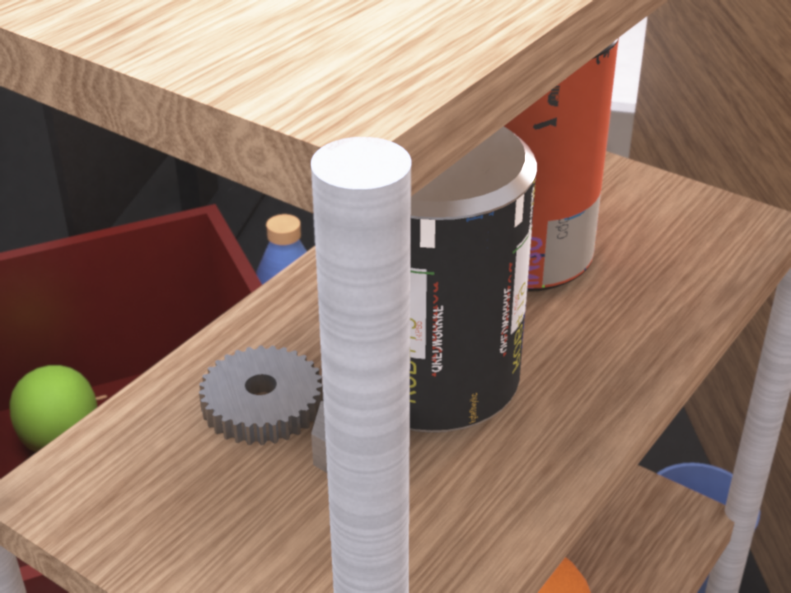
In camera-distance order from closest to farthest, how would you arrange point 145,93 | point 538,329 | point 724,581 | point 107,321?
point 145,93, point 538,329, point 724,581, point 107,321

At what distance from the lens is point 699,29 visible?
5.173ft

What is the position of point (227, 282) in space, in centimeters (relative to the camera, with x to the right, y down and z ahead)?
(-15.5, -1.3, 110.8)

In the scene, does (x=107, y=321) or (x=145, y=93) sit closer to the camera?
(x=145, y=93)

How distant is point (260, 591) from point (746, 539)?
41.3 centimetres

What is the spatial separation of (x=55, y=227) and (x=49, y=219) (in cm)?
2.1

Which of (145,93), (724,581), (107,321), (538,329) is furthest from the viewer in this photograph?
(107,321)

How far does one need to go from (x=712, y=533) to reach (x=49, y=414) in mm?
591

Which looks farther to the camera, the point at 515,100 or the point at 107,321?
the point at 107,321

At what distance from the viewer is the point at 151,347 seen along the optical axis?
3.866ft

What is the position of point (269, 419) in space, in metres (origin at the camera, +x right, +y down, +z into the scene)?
(-0.050, 0.049, 0.477)

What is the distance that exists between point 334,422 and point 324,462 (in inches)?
7.76

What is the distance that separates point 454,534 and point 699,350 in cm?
15.3

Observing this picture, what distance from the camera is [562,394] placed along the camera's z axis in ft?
1.651

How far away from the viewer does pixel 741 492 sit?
71.5 centimetres

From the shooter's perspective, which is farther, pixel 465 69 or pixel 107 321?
pixel 107 321

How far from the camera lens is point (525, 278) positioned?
46.3 cm

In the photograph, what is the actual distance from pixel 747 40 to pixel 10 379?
2.992 ft

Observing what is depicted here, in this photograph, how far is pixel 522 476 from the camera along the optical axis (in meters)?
0.465

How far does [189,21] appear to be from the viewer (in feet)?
0.954

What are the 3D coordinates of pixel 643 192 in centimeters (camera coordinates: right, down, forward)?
(12.9, -5.4, 62.8)

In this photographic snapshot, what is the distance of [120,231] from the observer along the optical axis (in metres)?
1.093

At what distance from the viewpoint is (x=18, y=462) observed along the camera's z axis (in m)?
1.095
